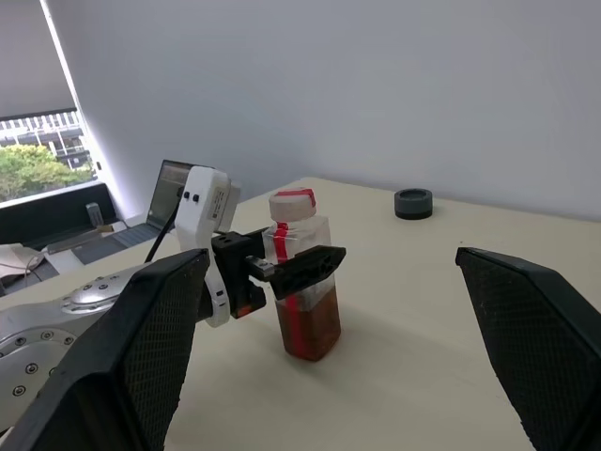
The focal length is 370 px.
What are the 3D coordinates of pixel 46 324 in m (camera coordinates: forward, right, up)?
(0.223, -0.152, -0.060)

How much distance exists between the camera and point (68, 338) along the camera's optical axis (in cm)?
23.0

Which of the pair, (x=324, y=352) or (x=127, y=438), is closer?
(x=127, y=438)

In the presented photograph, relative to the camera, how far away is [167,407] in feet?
0.236

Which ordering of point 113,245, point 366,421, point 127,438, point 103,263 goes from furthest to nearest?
point 113,245 > point 103,263 > point 366,421 > point 127,438

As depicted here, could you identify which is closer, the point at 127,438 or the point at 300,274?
the point at 127,438

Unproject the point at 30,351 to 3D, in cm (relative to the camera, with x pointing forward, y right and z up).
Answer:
(21.4, -15.5, -7.4)

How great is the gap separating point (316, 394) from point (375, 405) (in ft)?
0.164

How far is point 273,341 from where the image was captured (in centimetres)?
38.8

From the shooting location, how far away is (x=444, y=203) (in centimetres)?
67.5

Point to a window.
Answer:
(37, 141)

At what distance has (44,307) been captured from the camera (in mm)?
243

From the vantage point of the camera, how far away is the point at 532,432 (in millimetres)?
71

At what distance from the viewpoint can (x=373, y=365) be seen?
340 millimetres

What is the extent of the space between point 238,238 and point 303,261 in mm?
57

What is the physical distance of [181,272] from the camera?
82 millimetres

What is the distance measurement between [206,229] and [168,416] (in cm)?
20.6

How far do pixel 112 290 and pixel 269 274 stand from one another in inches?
4.40
